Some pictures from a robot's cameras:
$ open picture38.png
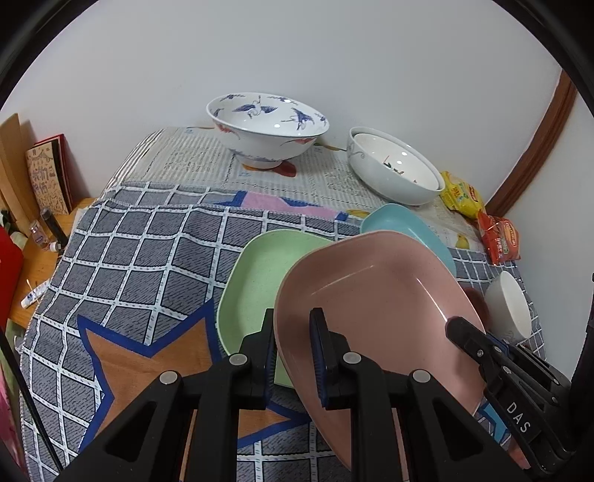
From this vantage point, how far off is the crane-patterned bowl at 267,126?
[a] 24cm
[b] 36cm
[b]

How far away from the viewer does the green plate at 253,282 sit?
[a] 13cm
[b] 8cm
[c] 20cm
[c]

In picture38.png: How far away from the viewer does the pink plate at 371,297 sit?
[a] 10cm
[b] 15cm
[b]

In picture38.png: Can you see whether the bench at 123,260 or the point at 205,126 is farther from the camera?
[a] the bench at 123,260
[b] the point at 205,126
[b]

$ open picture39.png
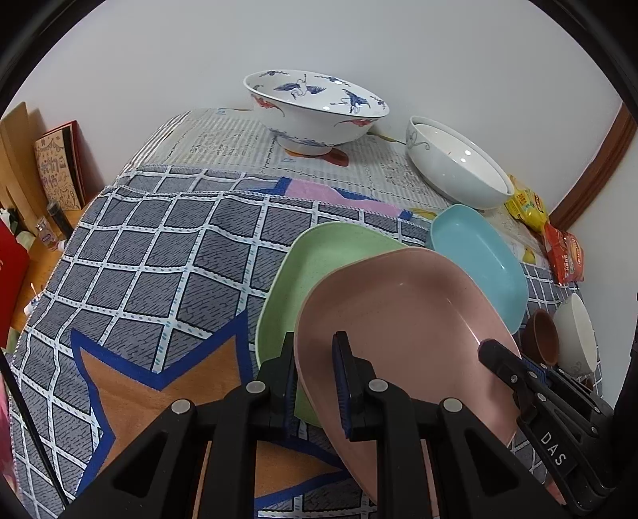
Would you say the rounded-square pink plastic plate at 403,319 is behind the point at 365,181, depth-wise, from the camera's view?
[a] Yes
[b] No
[b]

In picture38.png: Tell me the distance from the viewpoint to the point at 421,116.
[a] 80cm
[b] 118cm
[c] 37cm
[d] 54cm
[c]

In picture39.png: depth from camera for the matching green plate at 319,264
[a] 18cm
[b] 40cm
[a]

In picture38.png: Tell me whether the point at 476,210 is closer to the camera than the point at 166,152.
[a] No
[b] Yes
[a]

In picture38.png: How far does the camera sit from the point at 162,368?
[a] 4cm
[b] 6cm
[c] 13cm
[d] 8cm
[c]

